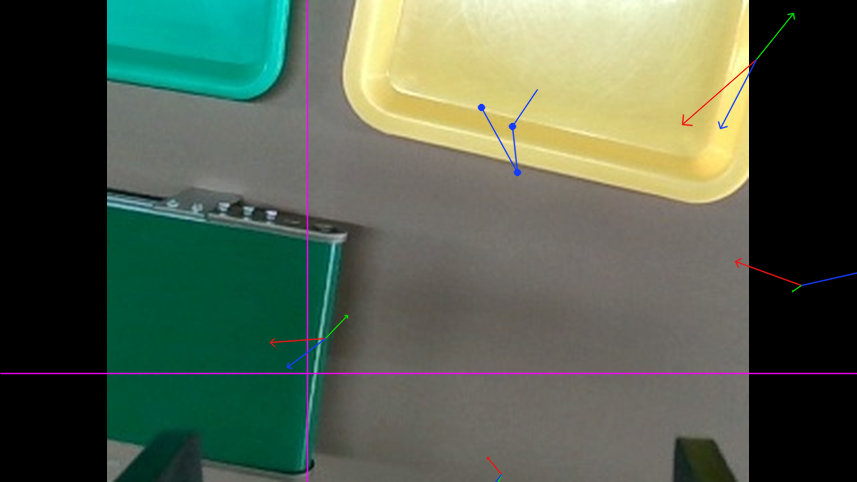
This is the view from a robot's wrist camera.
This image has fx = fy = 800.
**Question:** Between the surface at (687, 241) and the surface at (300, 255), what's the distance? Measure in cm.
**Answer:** 25.1 centimeters

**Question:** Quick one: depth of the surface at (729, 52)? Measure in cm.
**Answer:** 49.2 centimeters

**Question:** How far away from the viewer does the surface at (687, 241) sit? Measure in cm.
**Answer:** 52.6 centimeters

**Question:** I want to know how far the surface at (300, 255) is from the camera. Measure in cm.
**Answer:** 48.7 centimeters

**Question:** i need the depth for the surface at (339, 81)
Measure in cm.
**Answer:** 52.8 centimeters

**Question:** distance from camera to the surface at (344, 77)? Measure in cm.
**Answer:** 50.1 centimeters

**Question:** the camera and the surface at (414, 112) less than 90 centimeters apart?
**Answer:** yes

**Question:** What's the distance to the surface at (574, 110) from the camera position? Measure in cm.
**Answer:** 51.3 centimeters

